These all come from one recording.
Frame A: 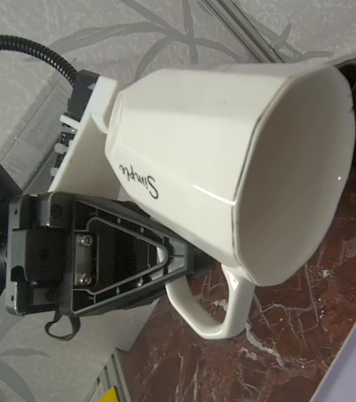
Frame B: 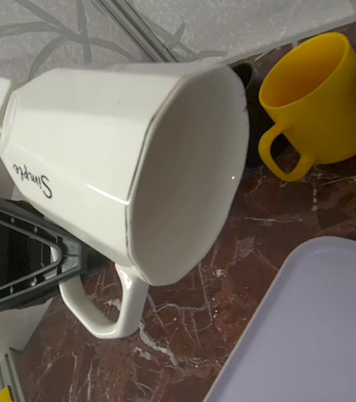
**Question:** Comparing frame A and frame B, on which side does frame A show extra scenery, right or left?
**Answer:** left

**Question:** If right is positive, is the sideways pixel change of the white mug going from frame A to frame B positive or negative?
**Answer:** negative

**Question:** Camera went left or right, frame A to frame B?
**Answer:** right

